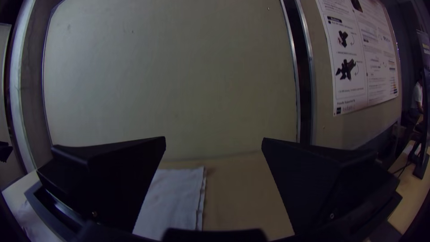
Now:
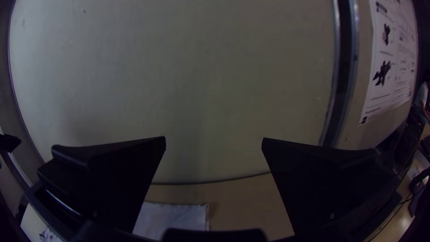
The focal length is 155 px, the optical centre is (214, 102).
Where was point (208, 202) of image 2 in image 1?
[207, 167]
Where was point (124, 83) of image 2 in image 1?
[157, 77]
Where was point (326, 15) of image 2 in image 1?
[283, 34]
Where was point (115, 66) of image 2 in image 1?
[152, 66]
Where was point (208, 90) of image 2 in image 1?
[209, 82]
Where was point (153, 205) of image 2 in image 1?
[161, 170]
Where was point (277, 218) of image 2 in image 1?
[263, 175]
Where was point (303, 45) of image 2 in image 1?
[266, 54]
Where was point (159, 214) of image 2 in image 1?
[165, 176]
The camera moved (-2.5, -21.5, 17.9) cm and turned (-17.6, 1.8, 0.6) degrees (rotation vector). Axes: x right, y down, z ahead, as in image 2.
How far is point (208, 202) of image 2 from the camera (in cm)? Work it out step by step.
Same point in image 1: (207, 167)
Lens distortion: too large to triangulate
Depth by eye ≈ 36.9 cm
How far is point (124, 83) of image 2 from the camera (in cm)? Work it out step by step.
Same point in image 1: (157, 77)
Lens distortion: too large to triangulate
Depth by eye ≈ 32.5 cm
